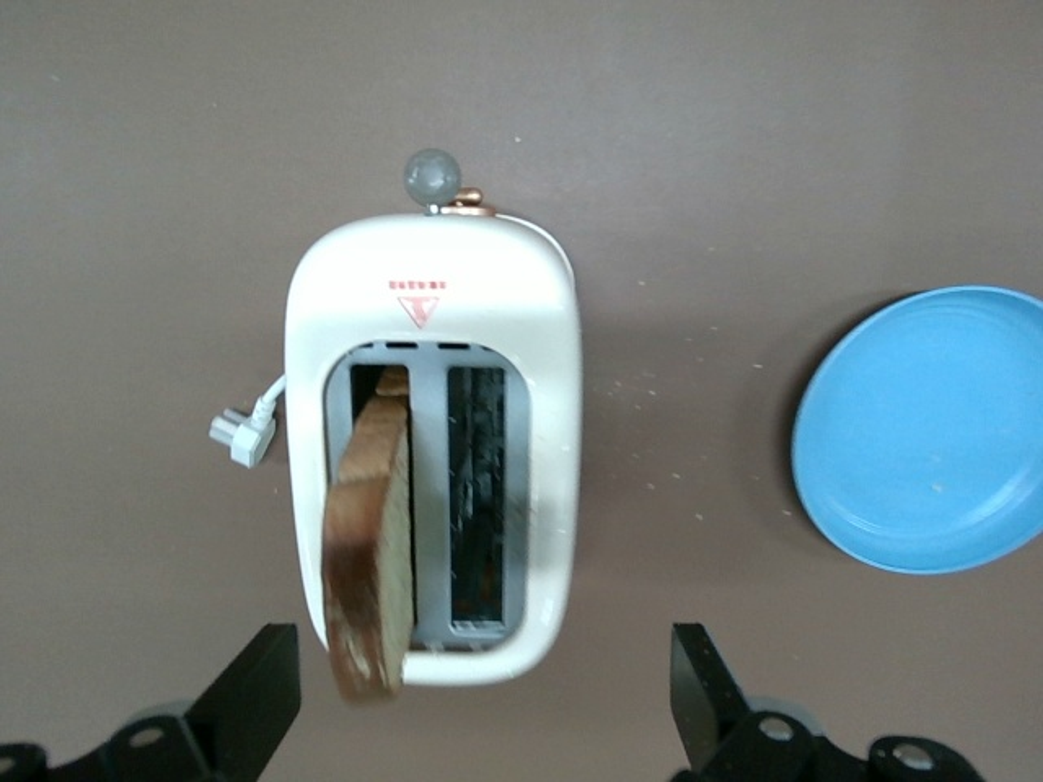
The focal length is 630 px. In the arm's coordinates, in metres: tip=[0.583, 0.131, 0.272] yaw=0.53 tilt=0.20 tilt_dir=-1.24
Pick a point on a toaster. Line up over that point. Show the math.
Toaster: pixel (453, 292)
Spot straight below the gripper: (512, 465)
Offset right in the picture ≈ -0.022 m
Offset up in the picture ≈ 0.075 m
Picture right, in the arm's axes = (cos(yaw), sin(yaw)) = (cos(0.53), sin(0.53)) = (0.863, 0.506)
Picture up, in the arm's axes = (-sin(yaw), cos(yaw)) = (-0.506, 0.863)
Move = offset right · picture right + offset up · picture up = -0.022 · (0.863, 0.506) + 0.075 · (-0.506, 0.863) = (-0.057, 0.054) m
New position = tip + move = (0.583, 0.131) + (-0.057, 0.054) = (0.526, 0.185) m
Length of the move = √((-0.057)² + 0.054²) = 0.079 m
Lined up before the move (within 0.02 m)? 0.079 ≥ 0.02, so no
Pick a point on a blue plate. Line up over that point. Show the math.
Blue plate: pixel (918, 435)
Spot straight below the gripper: (512, 465)
Offset right in the picture ≈ 0.268 m
Offset up in the picture ≈ -0.043 m, after correcting for the viewing angle (in raw pixels, the point is above the landing spot)
Picture right, in the arm's axes = (cos(yaw), sin(yaw)) = (cos(0.53), sin(0.53)) = (0.863, 0.506)
Picture up, in the arm's axes = (-sin(yaw), cos(yaw)) = (-0.506, 0.863)
Move = offset right · picture right + offset up · picture up = 0.268 · (0.863, 0.506) + (-0.043) · (-0.506, 0.863) = (0.253, 0.098) m
New position = tip + move = (0.583, 0.131) + (0.253, 0.098) = (0.836, 0.229) m
Length of the move = √(0.253² + 0.098²) = 0.271 m
Lined up before the move (within 0.02 m)? 0.271 ≥ 0.02, so no
